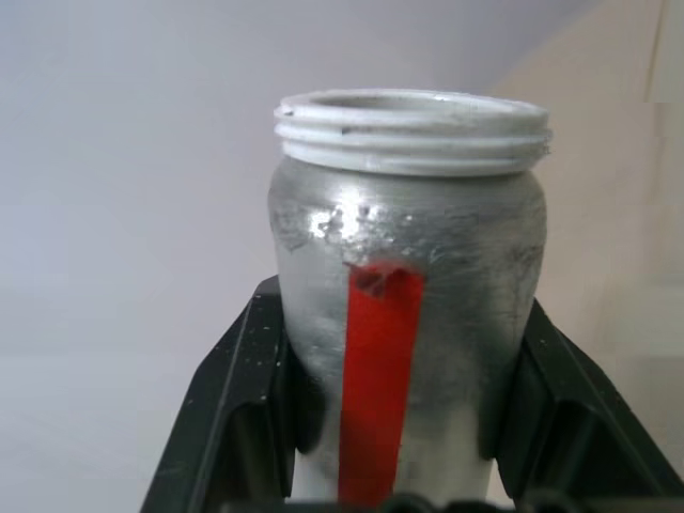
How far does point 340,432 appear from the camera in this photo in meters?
0.065

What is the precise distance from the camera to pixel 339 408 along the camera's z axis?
0.208 feet

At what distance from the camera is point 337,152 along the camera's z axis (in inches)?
2.24

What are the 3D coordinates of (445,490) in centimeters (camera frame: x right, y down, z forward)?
(1.7, 4.0, 7.0)

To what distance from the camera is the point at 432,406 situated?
0.062 meters

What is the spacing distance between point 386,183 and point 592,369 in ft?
0.142

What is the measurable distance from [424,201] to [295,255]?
20 millimetres

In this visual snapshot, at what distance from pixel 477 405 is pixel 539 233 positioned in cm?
2.8

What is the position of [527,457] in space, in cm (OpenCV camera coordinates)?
(2.8, 3.1, 6.4)

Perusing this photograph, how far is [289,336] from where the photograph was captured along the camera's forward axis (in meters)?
0.068

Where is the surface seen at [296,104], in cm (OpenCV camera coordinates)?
(-0.7, -2.2, 6.2)

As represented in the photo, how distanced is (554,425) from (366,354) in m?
0.030

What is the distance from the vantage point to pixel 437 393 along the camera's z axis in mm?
61

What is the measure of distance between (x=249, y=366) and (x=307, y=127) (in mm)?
35

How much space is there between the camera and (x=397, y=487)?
2.65 inches

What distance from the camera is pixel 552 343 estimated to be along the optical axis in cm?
6.8

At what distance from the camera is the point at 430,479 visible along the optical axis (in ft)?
0.223
